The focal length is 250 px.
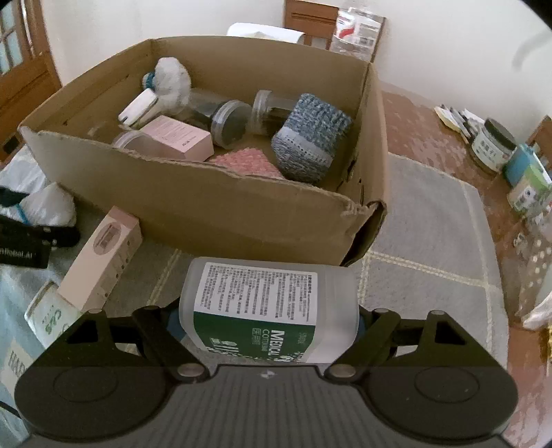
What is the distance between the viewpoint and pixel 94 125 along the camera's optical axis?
0.745ft

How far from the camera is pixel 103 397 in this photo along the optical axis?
3.9 centimetres

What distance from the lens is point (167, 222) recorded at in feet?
0.51

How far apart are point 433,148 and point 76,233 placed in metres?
0.46

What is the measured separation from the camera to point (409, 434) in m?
0.03

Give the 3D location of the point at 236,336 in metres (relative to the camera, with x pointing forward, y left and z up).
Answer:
(0.101, 0.013, -0.042)

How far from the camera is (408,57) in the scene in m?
0.73

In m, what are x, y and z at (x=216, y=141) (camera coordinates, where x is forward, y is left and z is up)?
(0.246, 0.052, 0.097)

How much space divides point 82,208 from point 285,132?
0.692 feet

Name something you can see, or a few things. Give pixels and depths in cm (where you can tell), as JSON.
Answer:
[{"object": "small tub", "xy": [48, 316]}, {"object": "plastic bottle", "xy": [269, 303], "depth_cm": 10.1}, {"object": "pink carton", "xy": [103, 255], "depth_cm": 14.6}]

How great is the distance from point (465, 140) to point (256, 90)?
39.1 centimetres

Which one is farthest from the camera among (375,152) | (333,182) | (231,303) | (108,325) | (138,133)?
(333,182)

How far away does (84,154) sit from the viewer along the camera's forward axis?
119mm

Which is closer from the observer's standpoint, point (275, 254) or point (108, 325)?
point (108, 325)

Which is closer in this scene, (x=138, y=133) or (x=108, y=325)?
(x=108, y=325)

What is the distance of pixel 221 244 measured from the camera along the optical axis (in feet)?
0.51

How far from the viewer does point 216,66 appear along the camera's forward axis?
260mm

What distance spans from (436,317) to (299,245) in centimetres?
7.3
